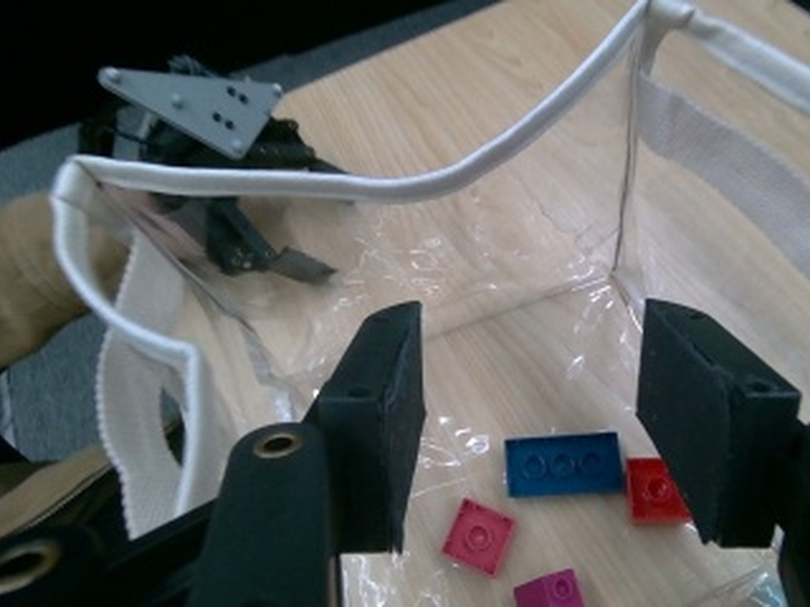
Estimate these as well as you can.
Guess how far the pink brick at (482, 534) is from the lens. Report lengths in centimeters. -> 29.5 cm
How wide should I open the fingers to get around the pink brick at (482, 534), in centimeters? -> 3.2 cm
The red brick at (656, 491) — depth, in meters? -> 0.289 m
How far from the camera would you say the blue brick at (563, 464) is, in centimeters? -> 30.7 cm
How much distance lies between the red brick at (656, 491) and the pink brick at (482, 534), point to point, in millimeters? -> 96 mm
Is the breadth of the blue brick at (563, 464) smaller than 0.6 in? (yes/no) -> No
